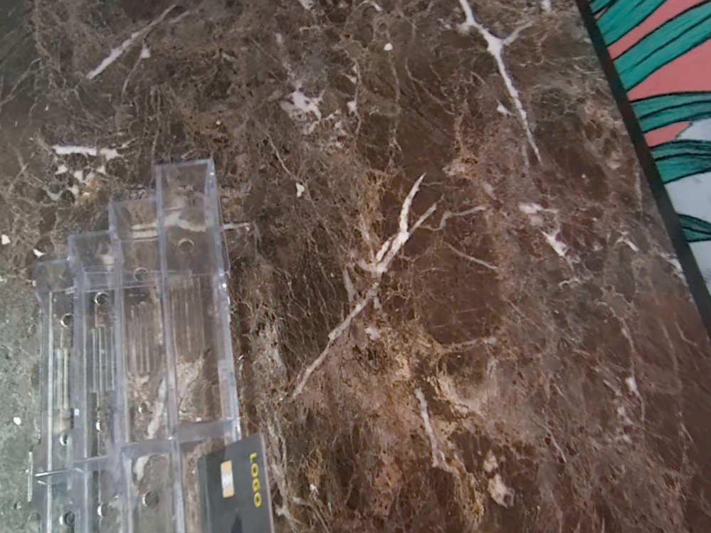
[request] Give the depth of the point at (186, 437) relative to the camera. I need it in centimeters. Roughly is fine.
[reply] I'd say 24 centimeters.
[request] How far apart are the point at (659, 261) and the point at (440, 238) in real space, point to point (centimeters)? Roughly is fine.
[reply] I'd say 15 centimeters.
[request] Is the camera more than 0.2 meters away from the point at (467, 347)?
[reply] yes
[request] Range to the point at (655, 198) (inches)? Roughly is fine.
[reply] Approximately 14 inches.
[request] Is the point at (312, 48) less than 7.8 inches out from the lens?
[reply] no
